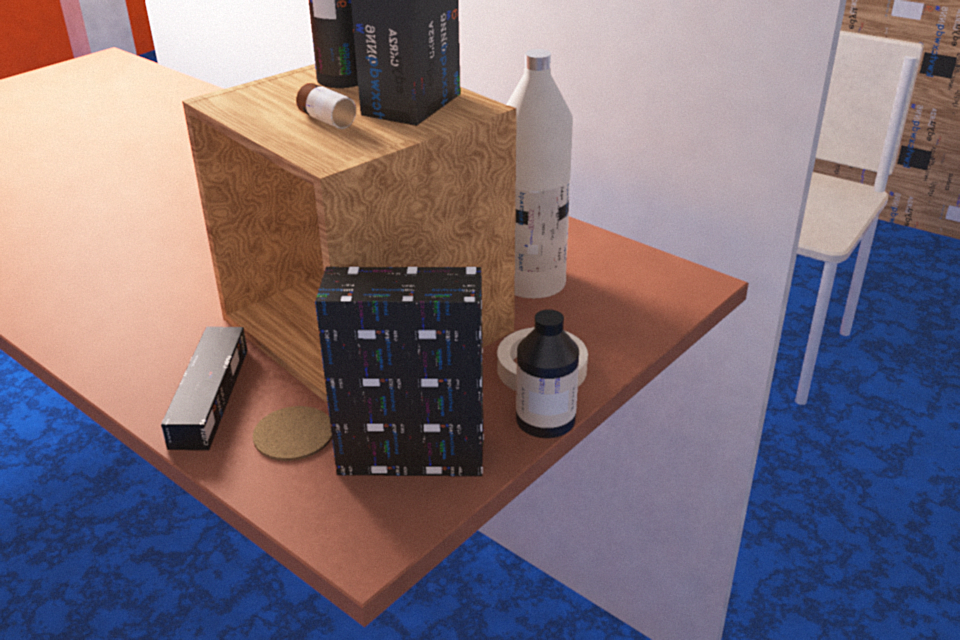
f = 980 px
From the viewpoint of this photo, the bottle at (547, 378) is 100.0 cm away.
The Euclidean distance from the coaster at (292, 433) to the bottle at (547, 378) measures 28.2 cm.
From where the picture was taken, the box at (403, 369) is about 92.2 cm away.
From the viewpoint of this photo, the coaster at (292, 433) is 105.0 cm away.
